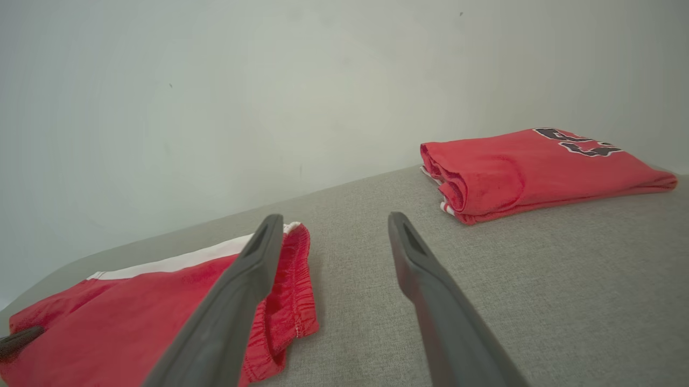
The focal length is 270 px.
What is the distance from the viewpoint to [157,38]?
19.76 inches

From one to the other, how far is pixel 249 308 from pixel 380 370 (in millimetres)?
133

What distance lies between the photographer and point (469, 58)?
516 mm

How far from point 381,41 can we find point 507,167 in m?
0.38

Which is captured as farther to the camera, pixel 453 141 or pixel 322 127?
pixel 322 127

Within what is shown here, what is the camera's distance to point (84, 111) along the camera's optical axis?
55.9cm

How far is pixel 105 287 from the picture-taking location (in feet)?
1.09

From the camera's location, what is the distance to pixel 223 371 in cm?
6.1

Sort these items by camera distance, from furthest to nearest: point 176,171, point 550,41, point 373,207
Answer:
point 176,171
point 550,41
point 373,207

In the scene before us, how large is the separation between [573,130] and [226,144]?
76.9cm

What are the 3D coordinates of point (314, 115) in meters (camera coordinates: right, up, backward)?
(-0.065, 0.211, -0.567)

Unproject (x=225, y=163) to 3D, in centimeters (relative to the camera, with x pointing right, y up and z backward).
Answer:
(-27.8, 11.7, -61.5)

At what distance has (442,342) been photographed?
62 millimetres

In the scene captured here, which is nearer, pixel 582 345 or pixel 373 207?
pixel 582 345

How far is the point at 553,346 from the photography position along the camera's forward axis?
160mm

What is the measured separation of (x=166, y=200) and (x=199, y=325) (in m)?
0.72

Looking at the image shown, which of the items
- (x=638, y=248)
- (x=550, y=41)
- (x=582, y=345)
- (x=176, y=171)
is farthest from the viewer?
(x=176, y=171)

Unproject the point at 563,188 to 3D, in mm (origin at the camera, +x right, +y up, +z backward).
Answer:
(211, 24, -251)

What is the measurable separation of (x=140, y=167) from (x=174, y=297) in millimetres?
483

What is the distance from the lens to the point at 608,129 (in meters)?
0.56

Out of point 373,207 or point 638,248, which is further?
point 373,207

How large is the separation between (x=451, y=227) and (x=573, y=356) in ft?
0.47

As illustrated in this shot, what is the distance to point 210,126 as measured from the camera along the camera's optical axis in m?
0.58
